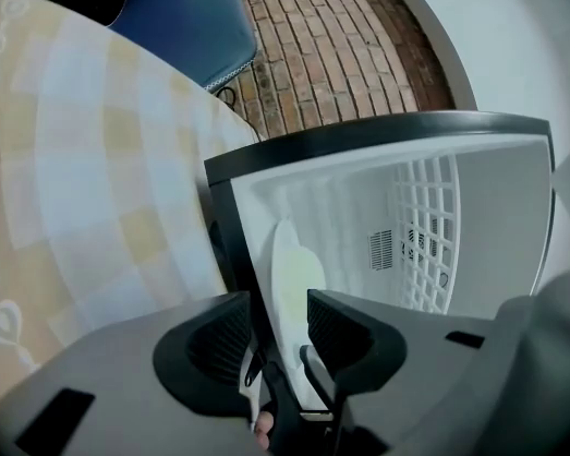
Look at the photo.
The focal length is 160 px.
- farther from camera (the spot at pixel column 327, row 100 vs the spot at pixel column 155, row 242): the spot at pixel column 327, row 100
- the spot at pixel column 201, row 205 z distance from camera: 137 mm
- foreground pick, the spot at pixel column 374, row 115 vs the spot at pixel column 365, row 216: the spot at pixel column 365, row 216
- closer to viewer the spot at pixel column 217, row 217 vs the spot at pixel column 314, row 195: the spot at pixel column 217, row 217
